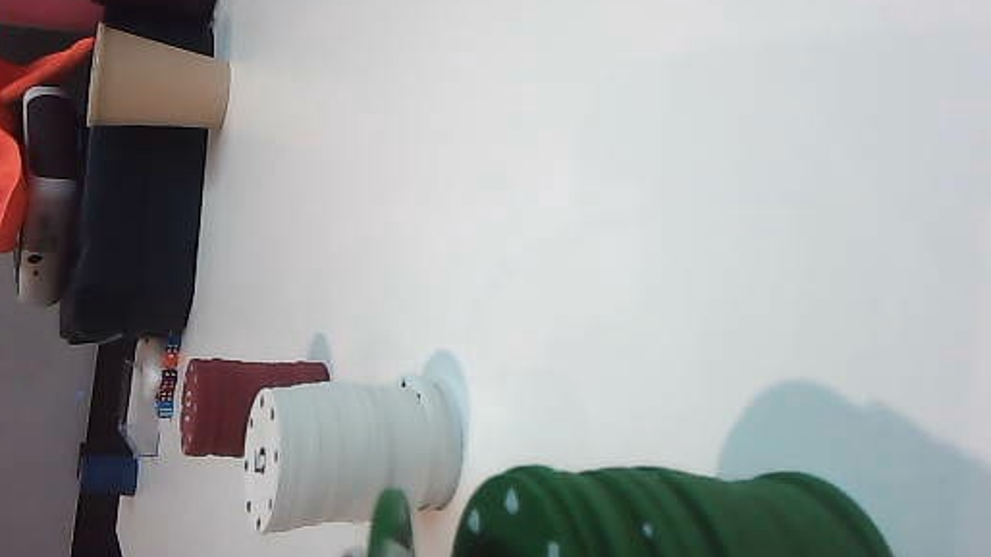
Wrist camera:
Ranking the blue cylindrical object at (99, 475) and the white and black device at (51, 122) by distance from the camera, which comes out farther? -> The blue cylindrical object
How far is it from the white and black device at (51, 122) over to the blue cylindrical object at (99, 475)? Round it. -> 37cm
